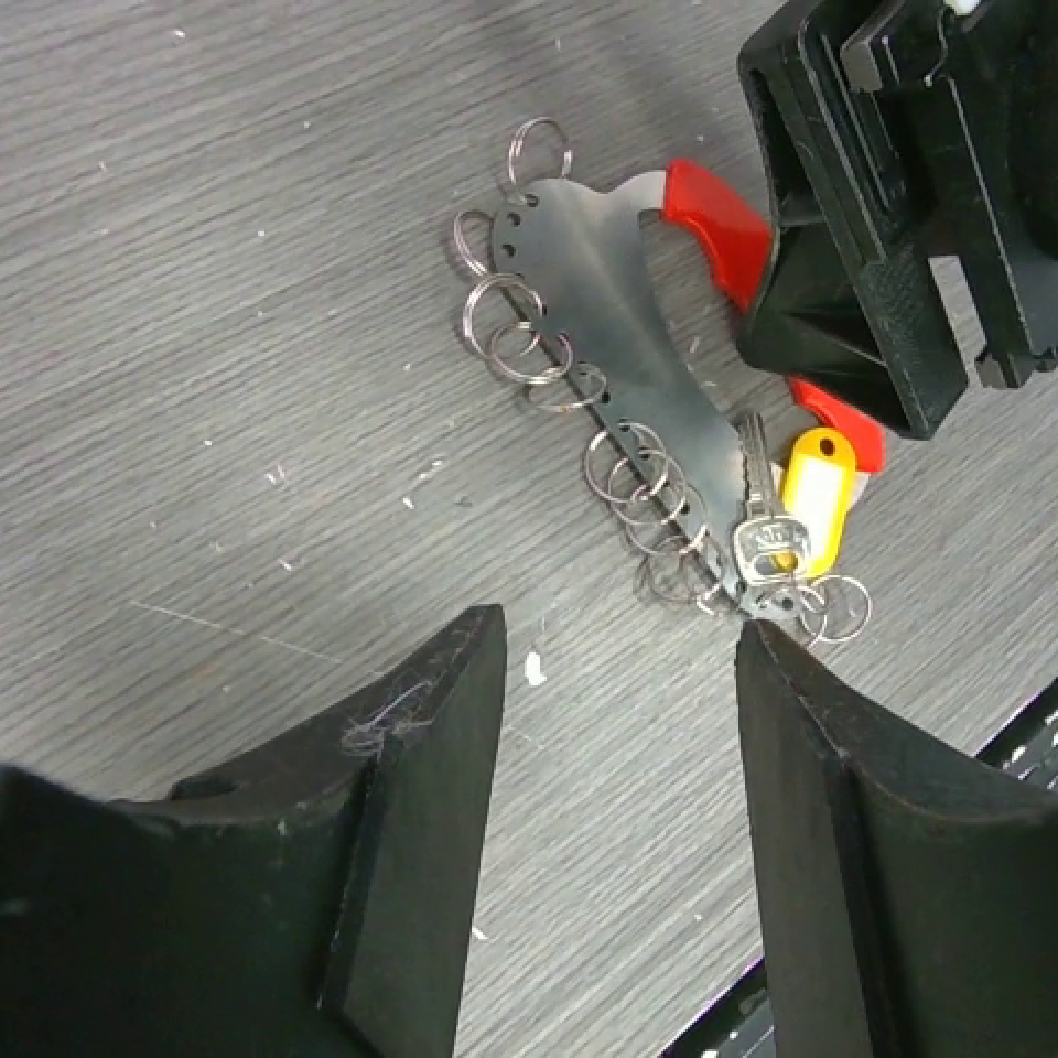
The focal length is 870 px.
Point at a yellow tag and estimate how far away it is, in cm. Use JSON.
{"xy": [818, 479], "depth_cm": 27.1}
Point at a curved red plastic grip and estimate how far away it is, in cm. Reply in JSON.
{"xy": [702, 203], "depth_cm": 26.4}
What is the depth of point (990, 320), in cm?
18.7
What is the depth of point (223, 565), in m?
0.212
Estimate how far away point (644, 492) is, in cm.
25.7
